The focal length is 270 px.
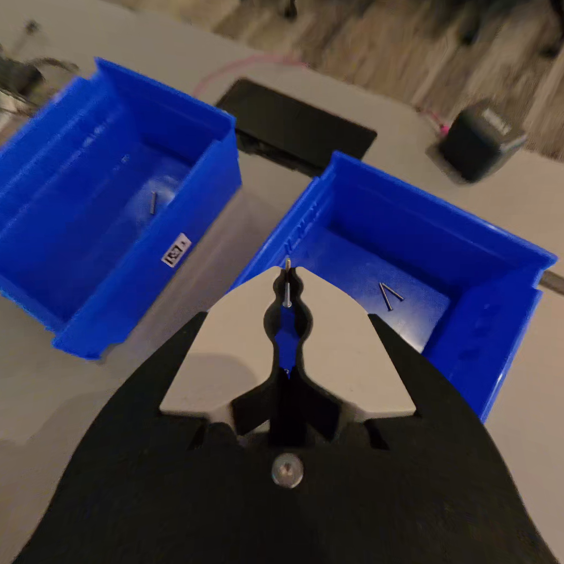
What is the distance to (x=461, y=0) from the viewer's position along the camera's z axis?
1.500m

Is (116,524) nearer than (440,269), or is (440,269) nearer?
(116,524)

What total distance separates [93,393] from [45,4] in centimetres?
86.3

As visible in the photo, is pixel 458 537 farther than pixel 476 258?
No

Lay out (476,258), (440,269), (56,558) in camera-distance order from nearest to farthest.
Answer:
(56,558) → (476,258) → (440,269)

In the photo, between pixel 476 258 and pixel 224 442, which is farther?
pixel 476 258

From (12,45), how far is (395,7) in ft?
6.151

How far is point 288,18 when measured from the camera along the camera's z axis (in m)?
1.584

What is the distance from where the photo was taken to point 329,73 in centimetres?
142.3

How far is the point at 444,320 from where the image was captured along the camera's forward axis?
0.301m

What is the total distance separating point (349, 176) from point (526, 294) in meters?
0.187

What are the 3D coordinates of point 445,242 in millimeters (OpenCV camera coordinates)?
(166, -39, 267)

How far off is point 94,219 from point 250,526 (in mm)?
453

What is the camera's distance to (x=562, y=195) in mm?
336

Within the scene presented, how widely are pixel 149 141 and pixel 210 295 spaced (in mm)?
276

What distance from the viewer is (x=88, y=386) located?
318 mm

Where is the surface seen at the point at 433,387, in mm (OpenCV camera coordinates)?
(40, 28, 69)

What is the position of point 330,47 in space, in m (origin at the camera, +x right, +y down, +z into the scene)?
(0.266, -1.279, 1.481)

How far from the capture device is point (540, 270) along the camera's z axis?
219 mm

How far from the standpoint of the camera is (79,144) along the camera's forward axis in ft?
1.180

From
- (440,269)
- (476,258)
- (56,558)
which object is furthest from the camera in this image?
(440,269)

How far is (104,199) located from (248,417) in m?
0.441

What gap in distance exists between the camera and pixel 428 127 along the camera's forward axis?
15.28 inches
